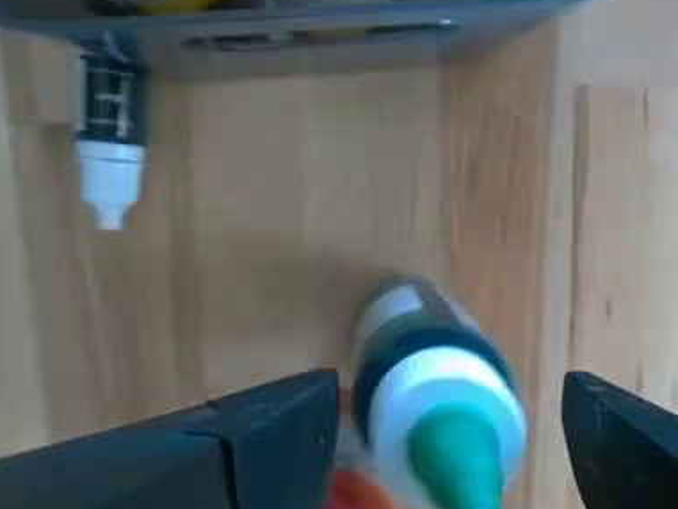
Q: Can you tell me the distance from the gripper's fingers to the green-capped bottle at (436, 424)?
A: 0.7 in
